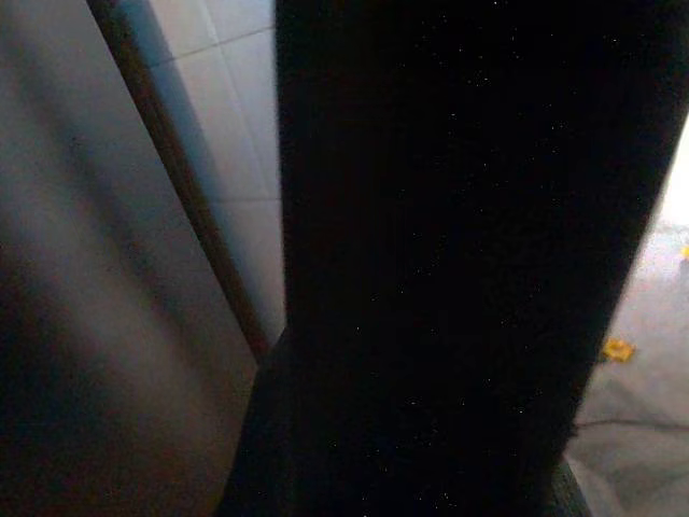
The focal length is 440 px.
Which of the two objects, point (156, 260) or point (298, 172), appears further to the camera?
point (156, 260)

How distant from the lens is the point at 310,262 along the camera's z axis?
0.061 meters

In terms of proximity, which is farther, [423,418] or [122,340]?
[122,340]

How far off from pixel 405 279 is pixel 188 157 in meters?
0.761

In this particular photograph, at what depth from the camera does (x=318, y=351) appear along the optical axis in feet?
0.206

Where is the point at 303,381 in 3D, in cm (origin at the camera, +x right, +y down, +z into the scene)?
(-0.6, 1.9, 6.3)

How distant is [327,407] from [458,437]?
19mm

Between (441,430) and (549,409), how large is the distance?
0.015 m

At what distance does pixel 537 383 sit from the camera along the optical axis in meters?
0.061

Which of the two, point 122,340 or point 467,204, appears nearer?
point 467,204

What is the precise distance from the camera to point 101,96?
56.5 centimetres

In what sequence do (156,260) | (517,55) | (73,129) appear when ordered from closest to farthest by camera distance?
(517,55)
(73,129)
(156,260)

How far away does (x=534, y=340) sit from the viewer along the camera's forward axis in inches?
2.38

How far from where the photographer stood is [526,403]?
6.1cm

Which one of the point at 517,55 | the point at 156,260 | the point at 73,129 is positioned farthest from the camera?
the point at 156,260

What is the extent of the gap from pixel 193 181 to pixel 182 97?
0.141 m

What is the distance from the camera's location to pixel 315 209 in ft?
0.195

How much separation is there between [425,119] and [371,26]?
0.013 m

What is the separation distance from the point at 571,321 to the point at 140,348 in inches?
25.31

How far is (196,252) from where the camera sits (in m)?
0.692

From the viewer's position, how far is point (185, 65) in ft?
2.124

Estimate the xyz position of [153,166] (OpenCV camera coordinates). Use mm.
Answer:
(-274, -122, 629)

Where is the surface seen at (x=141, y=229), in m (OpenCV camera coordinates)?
(-0.282, -0.030, 0.611)
